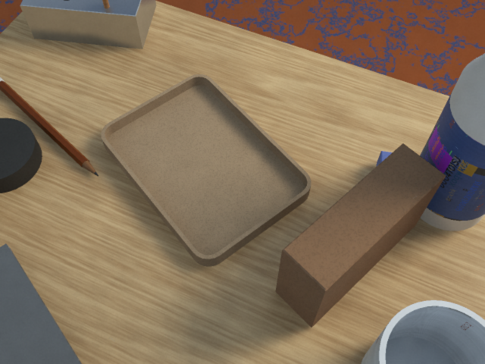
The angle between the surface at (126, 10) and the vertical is 88 deg.
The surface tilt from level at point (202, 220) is 0 deg.
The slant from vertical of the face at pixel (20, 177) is 0 deg.
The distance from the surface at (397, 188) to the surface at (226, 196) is 121 mm.
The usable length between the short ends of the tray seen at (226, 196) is 129 mm.
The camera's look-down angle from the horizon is 58 deg.
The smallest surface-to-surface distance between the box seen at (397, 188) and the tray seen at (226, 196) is 33 mm.
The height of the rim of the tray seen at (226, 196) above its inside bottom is 10 mm.
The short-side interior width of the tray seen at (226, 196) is 91 mm.
